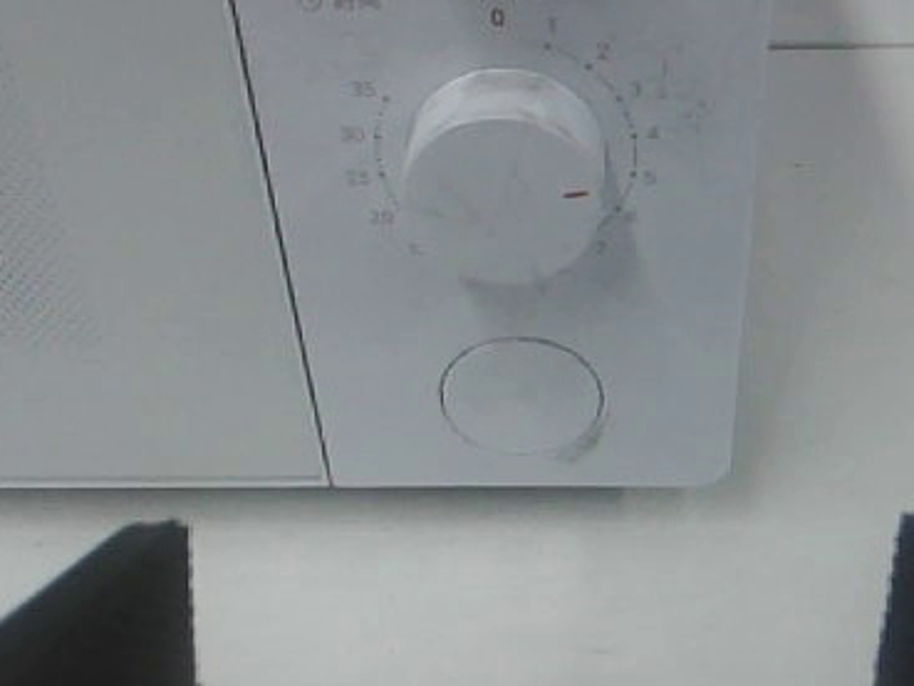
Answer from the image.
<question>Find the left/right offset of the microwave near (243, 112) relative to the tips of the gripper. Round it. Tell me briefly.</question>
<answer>2 inches left, roughly.</answer>
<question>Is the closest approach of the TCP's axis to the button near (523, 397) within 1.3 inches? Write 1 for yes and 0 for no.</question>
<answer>0</answer>
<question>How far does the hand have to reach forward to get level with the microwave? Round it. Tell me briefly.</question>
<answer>Around 5 inches forward.</answer>
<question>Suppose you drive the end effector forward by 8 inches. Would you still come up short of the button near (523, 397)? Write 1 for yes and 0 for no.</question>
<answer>0</answer>
